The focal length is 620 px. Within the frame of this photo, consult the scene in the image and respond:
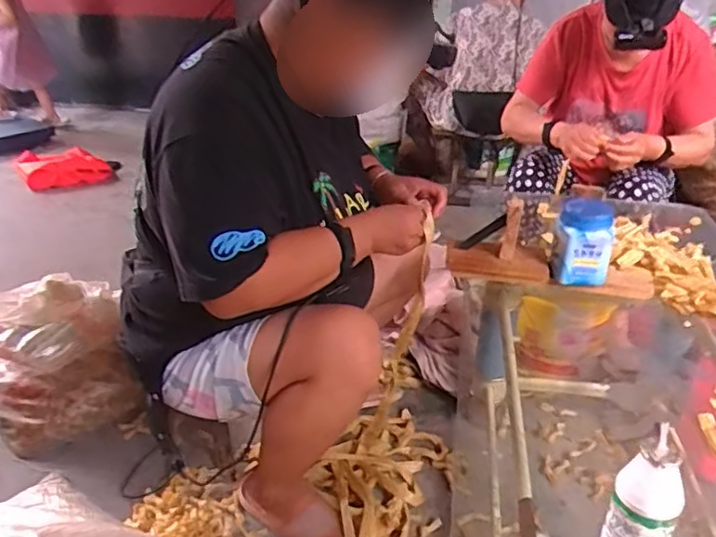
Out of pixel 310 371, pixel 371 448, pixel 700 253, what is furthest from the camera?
pixel 371 448

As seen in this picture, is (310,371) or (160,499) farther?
(160,499)

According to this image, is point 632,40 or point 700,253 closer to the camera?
point 700,253

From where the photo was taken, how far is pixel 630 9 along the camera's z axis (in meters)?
1.267

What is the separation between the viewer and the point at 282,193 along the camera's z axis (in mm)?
906

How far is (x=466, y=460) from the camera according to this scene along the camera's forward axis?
1218 mm

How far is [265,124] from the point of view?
2.729 feet

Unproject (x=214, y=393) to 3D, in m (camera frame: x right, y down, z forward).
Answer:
(-0.221, 0.192, 0.954)

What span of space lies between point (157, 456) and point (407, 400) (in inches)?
20.92

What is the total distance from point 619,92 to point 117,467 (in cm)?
135.0

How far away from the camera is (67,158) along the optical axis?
245.0 centimetres

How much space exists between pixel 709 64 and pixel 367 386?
107.1 centimetres

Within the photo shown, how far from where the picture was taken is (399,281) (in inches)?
48.02

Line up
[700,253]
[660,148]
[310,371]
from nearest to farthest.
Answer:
[310,371], [700,253], [660,148]

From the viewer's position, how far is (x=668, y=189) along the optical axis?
1.477 meters

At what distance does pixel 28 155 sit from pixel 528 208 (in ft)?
6.480

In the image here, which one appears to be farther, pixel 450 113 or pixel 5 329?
pixel 450 113

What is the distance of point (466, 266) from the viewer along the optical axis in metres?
0.997

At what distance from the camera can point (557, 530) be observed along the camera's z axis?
1.069m

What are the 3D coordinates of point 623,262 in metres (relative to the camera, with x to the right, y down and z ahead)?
(0.444, -0.010, 1.031)

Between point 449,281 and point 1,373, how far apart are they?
3.348ft

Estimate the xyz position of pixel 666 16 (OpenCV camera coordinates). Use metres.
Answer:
(0.629, -0.514, 1.257)

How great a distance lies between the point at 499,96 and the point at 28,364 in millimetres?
1580
